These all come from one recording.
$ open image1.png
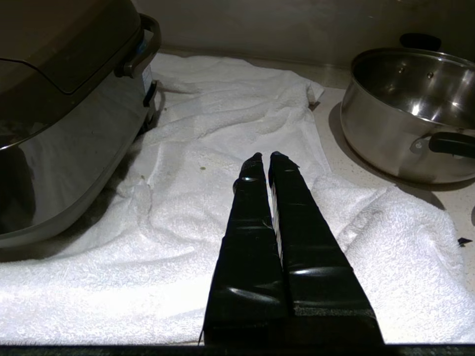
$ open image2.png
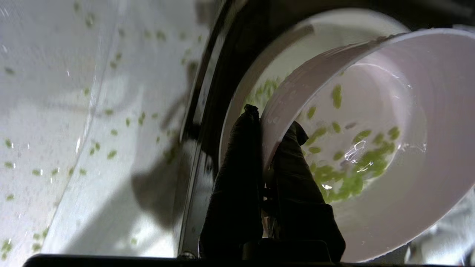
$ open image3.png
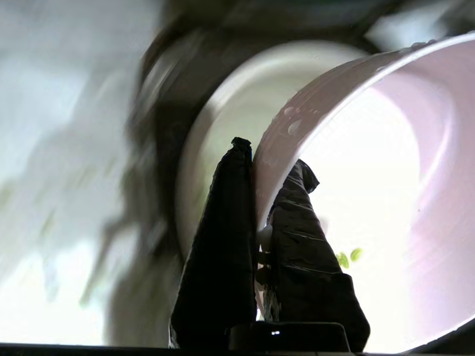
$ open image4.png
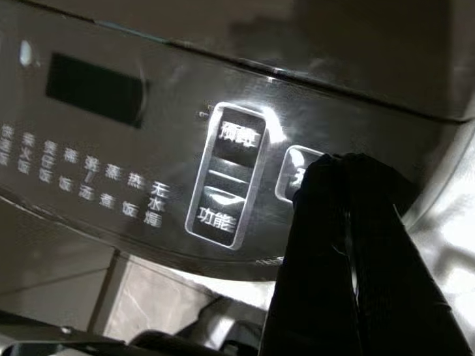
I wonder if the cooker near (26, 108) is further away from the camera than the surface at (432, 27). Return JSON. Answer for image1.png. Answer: {"answer": false}
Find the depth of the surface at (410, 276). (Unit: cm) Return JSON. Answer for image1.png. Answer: {"answer_cm": 25.6}
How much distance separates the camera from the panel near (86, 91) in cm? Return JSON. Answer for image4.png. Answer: {"answer_cm": 18.6}
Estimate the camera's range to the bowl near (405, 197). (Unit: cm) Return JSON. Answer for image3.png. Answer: {"answer_cm": 18.6}
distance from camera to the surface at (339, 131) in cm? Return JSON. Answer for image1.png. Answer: {"answer_cm": 51.9}
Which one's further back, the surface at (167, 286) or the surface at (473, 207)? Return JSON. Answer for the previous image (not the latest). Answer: {"answer": "surface at (167, 286)"}
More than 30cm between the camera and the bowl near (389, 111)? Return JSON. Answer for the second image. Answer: {"answer": false}
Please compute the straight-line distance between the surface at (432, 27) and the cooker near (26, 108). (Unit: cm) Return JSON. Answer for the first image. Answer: {"answer_cm": 65.3}
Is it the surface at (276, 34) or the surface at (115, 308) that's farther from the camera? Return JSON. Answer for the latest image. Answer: {"answer": "surface at (115, 308)"}
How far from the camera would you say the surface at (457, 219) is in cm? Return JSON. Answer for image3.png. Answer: {"answer_cm": 17.7}
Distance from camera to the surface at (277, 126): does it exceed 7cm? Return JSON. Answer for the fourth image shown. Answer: {"answer": true}
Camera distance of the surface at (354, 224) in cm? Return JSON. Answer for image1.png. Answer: {"answer_cm": 33.0}
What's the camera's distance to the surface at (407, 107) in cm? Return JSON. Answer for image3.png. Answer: {"answer_cm": 16.3}
